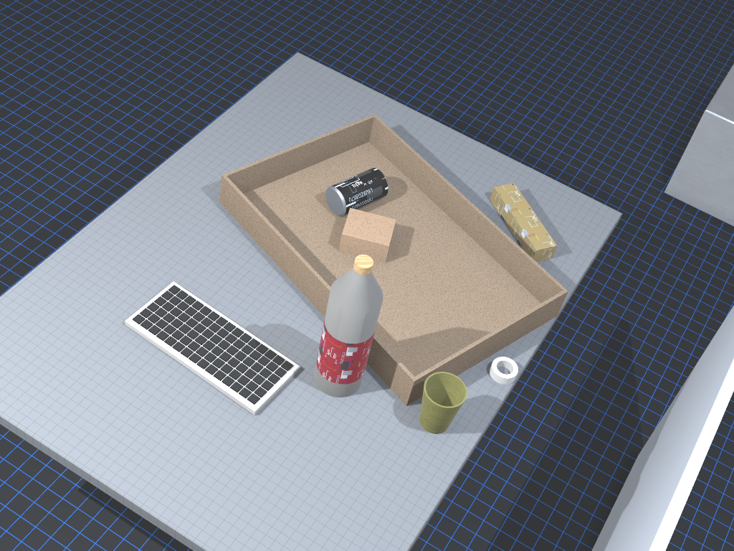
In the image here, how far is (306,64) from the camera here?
8.206 feet

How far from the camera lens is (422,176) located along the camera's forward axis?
2.237m

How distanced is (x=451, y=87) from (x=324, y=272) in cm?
184.9

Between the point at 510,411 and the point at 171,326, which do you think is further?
the point at 510,411

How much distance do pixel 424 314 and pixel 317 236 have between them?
28.0cm

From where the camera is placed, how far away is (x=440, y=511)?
8.440 ft

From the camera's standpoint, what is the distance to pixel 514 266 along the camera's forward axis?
2.113 meters

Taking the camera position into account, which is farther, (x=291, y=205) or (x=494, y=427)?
(x=494, y=427)

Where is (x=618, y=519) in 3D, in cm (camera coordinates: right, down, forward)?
(54.5, 52.7, 226.6)

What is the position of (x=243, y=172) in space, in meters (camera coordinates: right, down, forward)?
(-0.250, -0.208, 2.119)

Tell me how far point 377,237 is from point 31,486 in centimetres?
105.4

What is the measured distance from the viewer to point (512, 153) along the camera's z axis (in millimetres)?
3541

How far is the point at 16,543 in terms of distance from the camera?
2349mm

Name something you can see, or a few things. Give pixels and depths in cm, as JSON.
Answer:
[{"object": "bottle", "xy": [348, 330], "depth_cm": 172.6}]

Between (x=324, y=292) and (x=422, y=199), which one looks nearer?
(x=324, y=292)

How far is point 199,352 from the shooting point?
1.862 m

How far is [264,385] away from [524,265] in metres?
0.593

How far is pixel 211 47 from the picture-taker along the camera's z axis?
367.4cm
